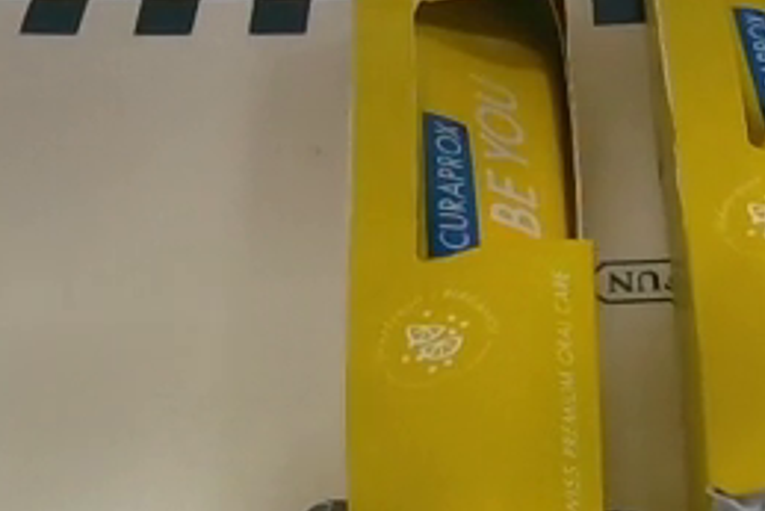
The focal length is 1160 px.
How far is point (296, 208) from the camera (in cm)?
21.5
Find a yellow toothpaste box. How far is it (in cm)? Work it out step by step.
Location: (474, 382)
Edge pixels: (352, 316), (595, 316)
Span in pixels = 595 - 352 = 243 px
Real span ≈ 3.2 cm
Depth = focal length · real span / span in pixels = 1160 · 3.2 / 243 = 15.3 cm
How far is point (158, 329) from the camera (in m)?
0.198
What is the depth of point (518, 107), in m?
0.188
